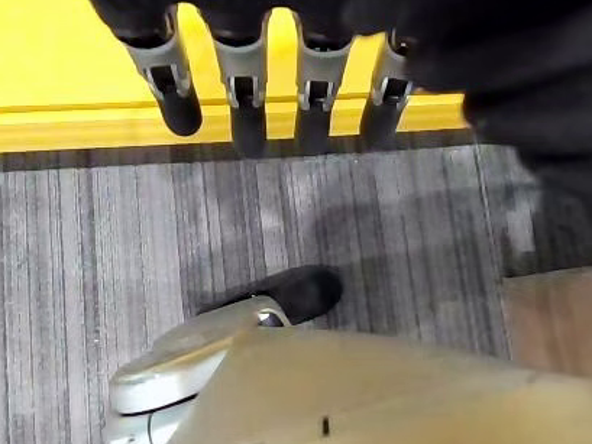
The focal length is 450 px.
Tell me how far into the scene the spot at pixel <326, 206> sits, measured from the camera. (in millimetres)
564 millimetres
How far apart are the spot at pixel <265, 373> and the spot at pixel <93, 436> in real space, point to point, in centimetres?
44.5 centimetres
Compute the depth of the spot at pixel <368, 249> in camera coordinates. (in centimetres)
56.7 centimetres
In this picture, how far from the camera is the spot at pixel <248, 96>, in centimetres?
14.2 centimetres
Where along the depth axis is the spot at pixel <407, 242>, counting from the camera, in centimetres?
57.5 centimetres
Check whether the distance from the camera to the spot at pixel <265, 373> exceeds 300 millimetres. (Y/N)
N
